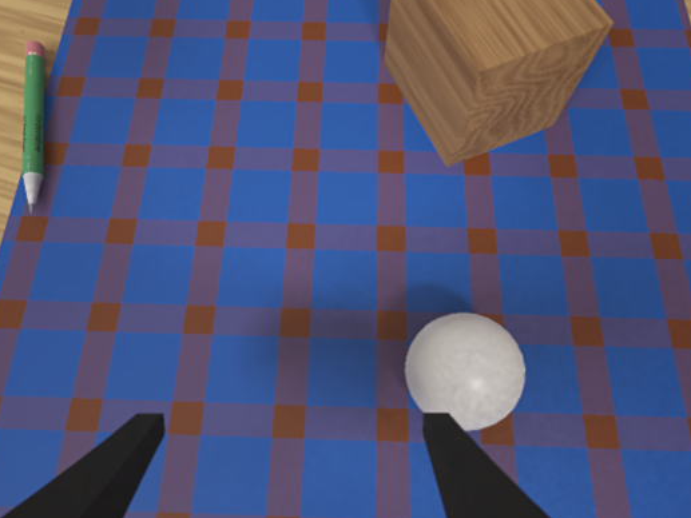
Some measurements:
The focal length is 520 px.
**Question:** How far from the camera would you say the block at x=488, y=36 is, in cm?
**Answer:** The camera is 18.9 cm from the block at x=488, y=36.

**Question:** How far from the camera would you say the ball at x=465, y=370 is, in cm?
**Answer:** The camera is 15.8 cm from the ball at x=465, y=370.

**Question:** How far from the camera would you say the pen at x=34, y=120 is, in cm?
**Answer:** The camera is 23.3 cm from the pen at x=34, y=120.

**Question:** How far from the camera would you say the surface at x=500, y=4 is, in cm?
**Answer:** The camera is 19.6 cm from the surface at x=500, y=4.

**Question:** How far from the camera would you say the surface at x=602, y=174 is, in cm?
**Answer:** The camera is 23.4 cm from the surface at x=602, y=174.

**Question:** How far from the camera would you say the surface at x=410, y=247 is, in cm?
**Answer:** The camera is 21.8 cm from the surface at x=410, y=247.

